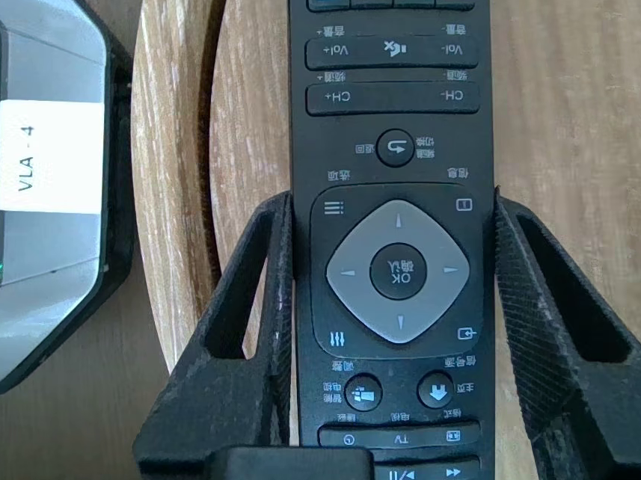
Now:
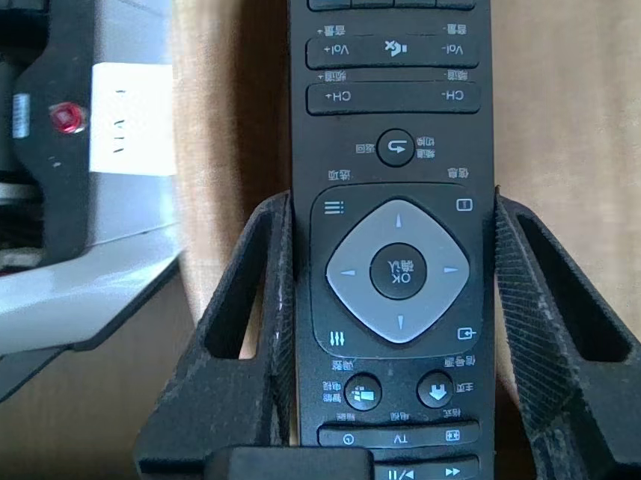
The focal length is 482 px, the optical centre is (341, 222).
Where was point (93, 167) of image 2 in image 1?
[0, 206]
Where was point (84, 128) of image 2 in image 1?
out of view
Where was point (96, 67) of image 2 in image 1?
[2, 104]
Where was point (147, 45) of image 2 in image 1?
[57, 82]
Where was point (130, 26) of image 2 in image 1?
[38, 63]
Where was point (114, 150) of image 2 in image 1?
[20, 188]
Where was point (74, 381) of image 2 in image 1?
[1, 422]
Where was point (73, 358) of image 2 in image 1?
[0, 398]
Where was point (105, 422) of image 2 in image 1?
[34, 463]
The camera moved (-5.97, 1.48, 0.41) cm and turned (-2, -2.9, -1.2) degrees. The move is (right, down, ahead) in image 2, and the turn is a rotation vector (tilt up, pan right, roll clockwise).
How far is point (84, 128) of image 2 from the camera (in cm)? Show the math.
Same point in image 1: out of view, so can't triangulate
Estimated depth ≈ 45.9 cm
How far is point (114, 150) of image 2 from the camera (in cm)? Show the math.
Same point in image 1: (20, 188)
Lens distortion: small
Corrected for the turn = (20, 188) rotated by (2, 2.9, 1.2) degrees = (54, 166)
Disparity in x = 54 - 114 = -60 px
Pixels from centre = 54 - 341 = -287 px
Depth = (focal length · move right - pixels from centre · move ahead) / disparity = (482 · (-5.97) - (-287) · 0.41) / (-60) = (-2877.54 - (-117.67)) / (-60) = -2759.87 / (-60) = 46.0 cm
